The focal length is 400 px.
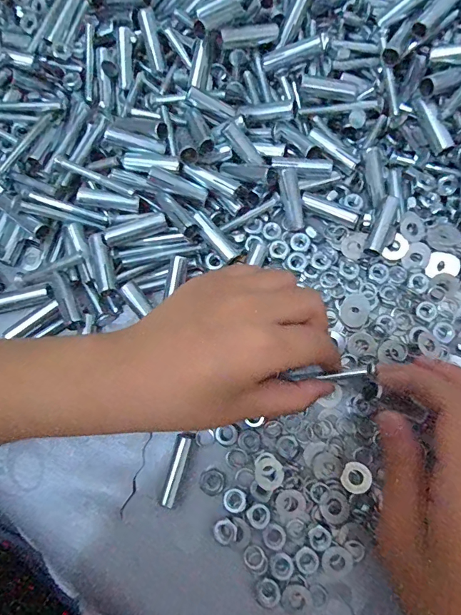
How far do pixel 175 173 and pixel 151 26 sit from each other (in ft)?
0.370

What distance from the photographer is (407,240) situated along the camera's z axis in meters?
0.254

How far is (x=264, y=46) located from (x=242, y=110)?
48mm

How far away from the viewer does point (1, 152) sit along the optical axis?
28.4 centimetres

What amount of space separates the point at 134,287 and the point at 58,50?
0.190m

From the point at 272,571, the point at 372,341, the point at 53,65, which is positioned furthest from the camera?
the point at 53,65

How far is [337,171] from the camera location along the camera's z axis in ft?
0.884

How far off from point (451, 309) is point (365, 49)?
181mm

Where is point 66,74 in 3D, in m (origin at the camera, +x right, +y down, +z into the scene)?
(-0.120, -0.170, 0.295)

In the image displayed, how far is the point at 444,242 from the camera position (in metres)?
0.253

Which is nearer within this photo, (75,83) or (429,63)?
(429,63)

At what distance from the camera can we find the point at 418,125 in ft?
0.847

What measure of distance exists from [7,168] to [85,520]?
9.07 inches

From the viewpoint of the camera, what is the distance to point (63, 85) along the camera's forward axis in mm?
295

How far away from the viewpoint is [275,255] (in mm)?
262

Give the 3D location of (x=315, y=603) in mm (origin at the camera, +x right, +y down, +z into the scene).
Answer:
(45, 158, 215)

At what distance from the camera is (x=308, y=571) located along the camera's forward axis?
21.6 cm

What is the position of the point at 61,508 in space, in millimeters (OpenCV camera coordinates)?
(-97, 115, 231)

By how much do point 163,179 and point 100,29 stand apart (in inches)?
5.28

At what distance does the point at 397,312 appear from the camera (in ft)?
0.829

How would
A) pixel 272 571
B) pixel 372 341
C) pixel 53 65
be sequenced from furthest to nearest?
pixel 53 65 > pixel 372 341 > pixel 272 571

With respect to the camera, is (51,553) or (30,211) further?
(30,211)
